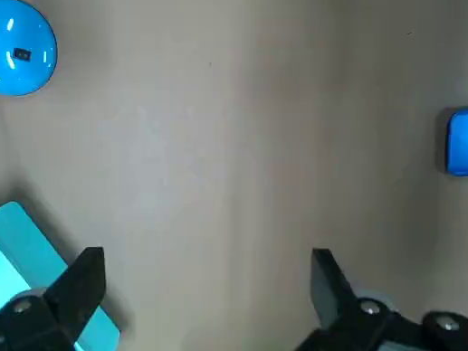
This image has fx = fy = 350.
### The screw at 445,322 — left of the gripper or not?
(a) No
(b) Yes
a

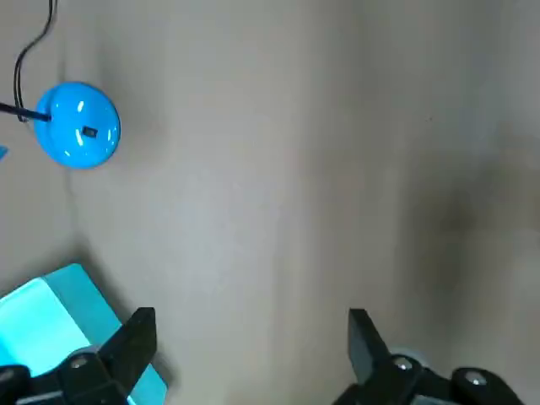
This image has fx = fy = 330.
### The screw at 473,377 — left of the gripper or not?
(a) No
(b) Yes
a

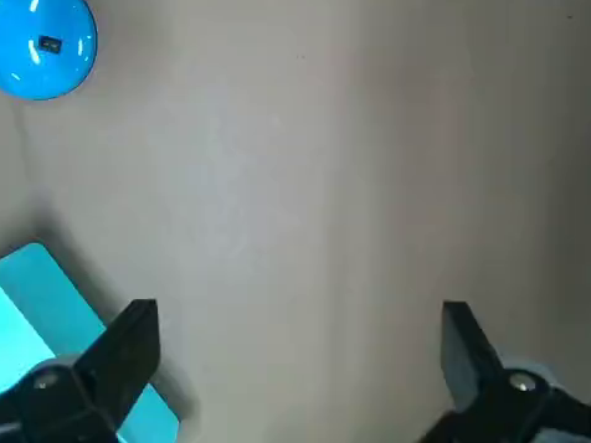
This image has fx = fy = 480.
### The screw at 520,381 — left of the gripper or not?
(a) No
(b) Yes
a

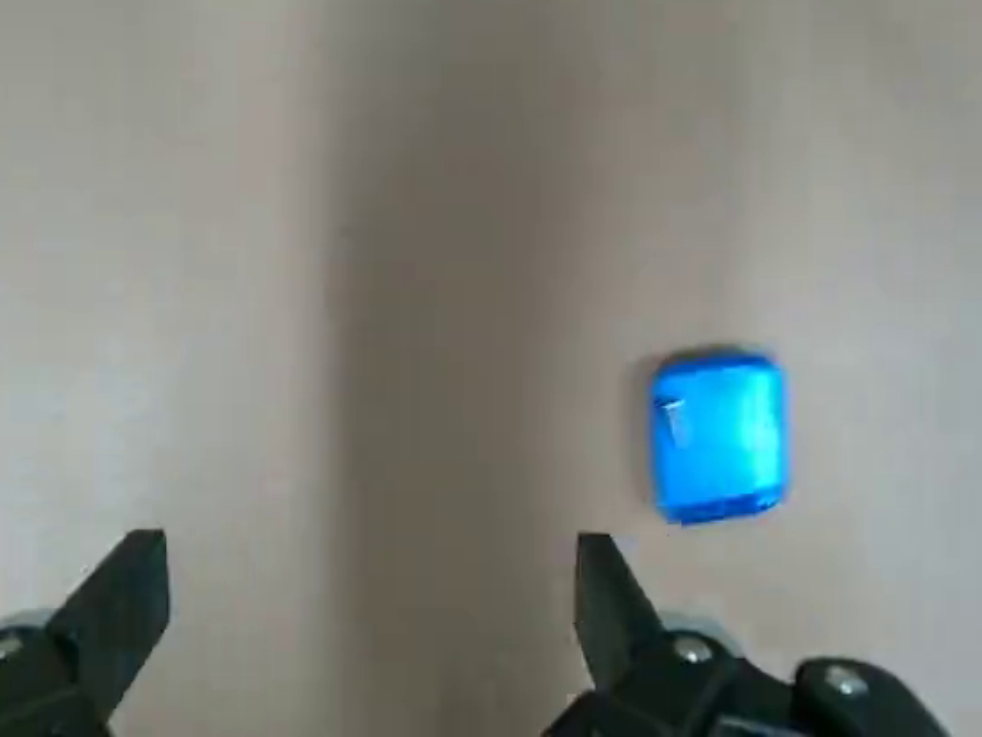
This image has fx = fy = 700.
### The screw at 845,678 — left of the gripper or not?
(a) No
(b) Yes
a

